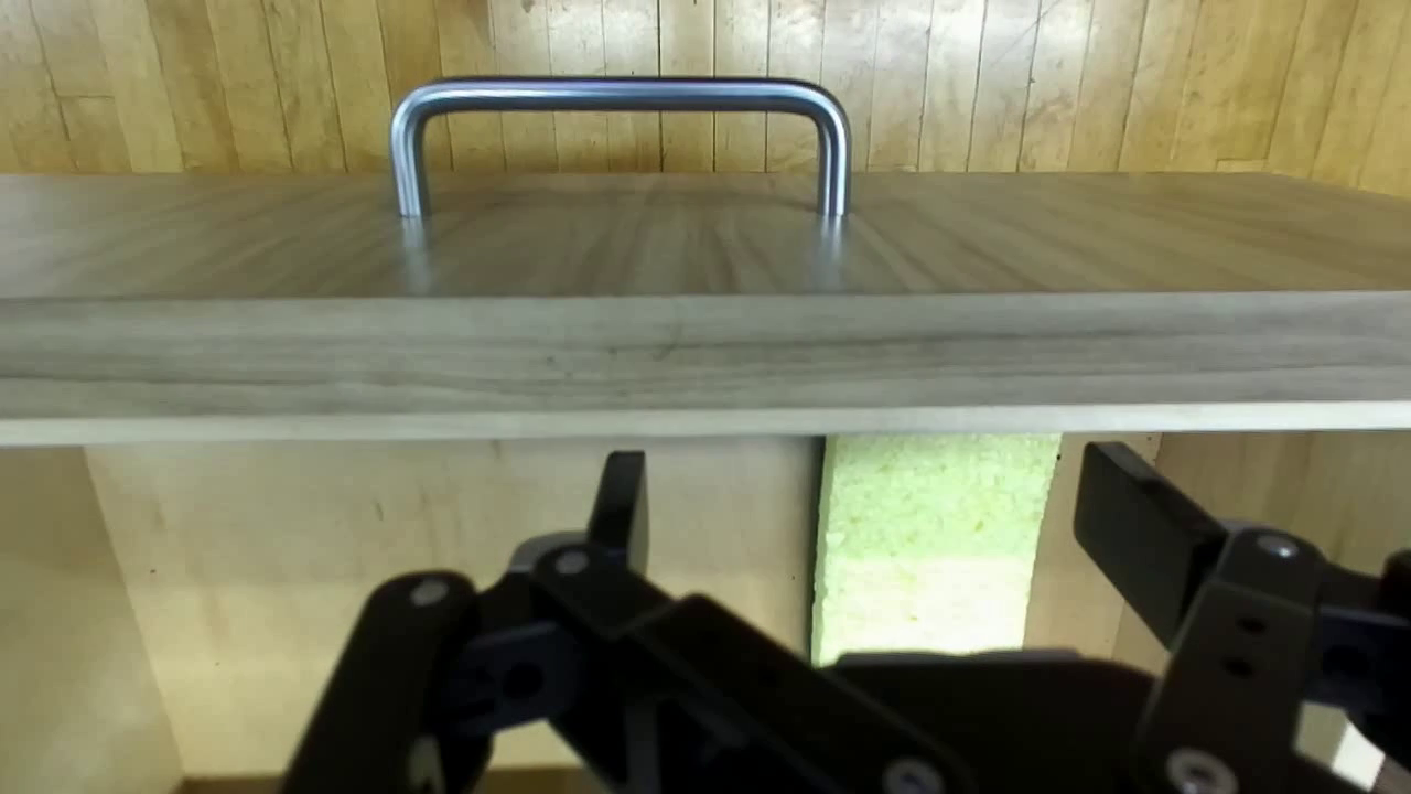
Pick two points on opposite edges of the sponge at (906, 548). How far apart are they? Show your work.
Actual span ≈ 6.8 cm
Opposite edges: (817, 548), (1037, 548)
Span in pixels = 1037 − 817 = 220 px
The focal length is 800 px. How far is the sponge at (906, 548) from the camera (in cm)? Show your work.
Depth = focal length × actual span / span in pixels = 800 × 6.8 / 220 = 24.7 cm
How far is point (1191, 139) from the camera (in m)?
0.918
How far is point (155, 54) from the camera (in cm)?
83.9
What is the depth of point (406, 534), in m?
0.263
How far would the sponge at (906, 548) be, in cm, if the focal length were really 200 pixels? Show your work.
Depth = focal length × actual span / span in pixels = 200 × 6.8 / 220 = 6.2 cm
